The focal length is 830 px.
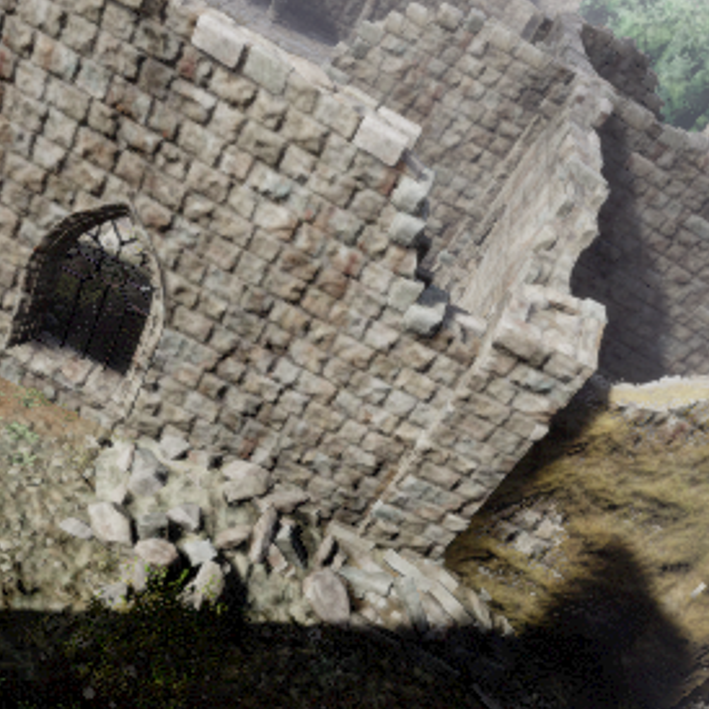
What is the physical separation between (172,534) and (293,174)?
5.26m

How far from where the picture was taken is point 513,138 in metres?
19.3

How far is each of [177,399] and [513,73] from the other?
11.1 meters

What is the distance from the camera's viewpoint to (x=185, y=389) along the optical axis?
1256 cm

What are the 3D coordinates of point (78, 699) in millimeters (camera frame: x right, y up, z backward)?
(-3138, -3961, -9419)

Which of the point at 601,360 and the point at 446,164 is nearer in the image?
the point at 446,164

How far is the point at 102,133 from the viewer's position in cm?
1083

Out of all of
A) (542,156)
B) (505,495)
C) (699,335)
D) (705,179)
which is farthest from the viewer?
(699,335)

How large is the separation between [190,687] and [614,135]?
14.8 m

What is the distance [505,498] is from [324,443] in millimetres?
2850

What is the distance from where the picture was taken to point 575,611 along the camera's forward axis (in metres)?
13.3

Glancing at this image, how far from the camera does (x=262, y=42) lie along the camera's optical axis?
10399 millimetres

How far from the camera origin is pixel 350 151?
33.7 feet

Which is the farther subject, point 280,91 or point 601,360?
point 601,360

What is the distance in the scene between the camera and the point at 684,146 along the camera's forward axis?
18641mm

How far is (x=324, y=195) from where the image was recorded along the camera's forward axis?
34.8 ft

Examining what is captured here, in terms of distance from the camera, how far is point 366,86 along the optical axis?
1949 cm

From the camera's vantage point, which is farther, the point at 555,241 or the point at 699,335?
the point at 699,335

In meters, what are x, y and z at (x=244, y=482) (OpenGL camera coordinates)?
(-1.64, -1.94, -12.47)

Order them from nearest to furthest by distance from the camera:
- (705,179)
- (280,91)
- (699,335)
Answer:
(280,91), (705,179), (699,335)

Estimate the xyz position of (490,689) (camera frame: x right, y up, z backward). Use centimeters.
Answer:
(209, -511, -1238)

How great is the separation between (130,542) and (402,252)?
17.5ft

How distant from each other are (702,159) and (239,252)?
40.7ft
